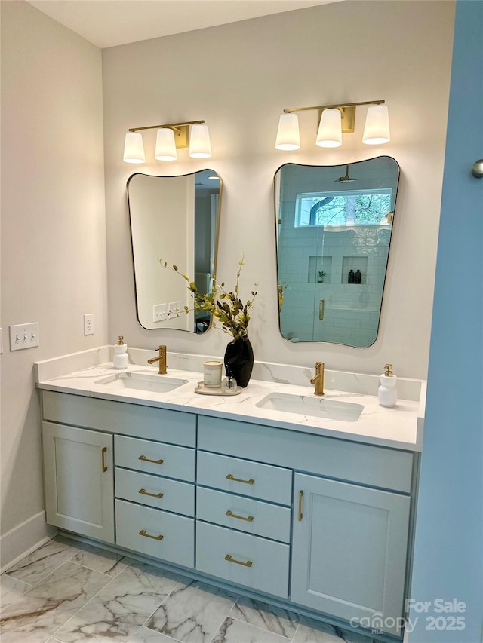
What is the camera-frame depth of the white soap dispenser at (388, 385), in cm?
189.6
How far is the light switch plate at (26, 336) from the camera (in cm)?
209.8
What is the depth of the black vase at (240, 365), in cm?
214.1
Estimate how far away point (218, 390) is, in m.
2.057
